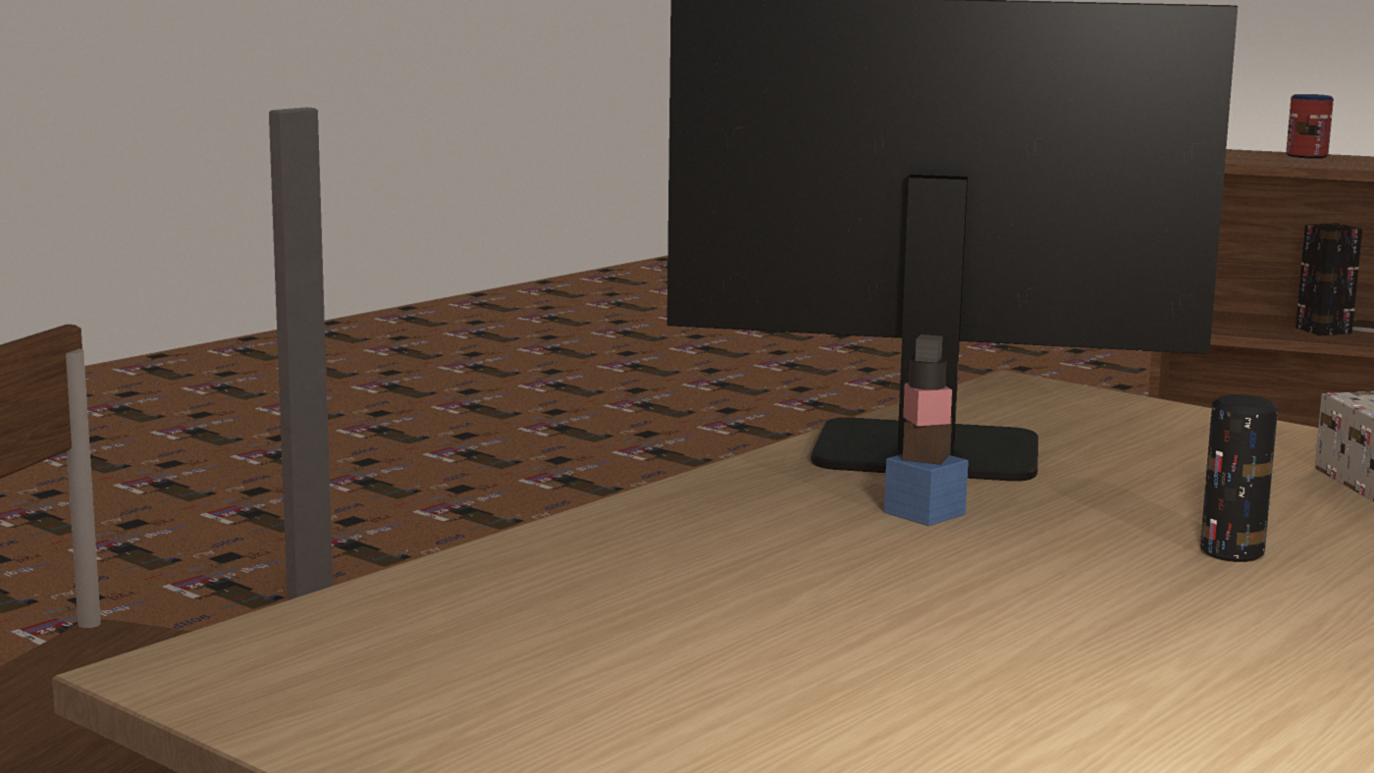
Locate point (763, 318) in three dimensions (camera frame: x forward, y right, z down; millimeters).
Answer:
(1920, 76, -68)

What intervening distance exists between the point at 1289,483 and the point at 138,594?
267.6cm

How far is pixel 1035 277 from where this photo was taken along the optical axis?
186.1 centimetres

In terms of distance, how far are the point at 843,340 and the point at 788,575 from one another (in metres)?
4.779

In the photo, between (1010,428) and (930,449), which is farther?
(1010,428)

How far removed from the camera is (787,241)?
6.224 feet

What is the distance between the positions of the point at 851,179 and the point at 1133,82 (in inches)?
11.05

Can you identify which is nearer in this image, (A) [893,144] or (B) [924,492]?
(B) [924,492]

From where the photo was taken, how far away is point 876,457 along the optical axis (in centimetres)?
186.8

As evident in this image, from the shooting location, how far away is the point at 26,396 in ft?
7.537

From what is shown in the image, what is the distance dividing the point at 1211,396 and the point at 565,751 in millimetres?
2710

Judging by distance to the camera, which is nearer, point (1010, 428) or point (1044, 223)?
point (1044, 223)

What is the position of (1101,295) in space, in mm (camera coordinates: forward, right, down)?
(1854, 401, -88)

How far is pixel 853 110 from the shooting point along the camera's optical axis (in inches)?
73.04

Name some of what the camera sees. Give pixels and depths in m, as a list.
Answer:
- cylinder [927,374]: 1.681 m

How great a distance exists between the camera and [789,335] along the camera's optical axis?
6.373 metres

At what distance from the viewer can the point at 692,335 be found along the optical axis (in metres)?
6.351

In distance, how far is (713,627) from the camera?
4.740 feet
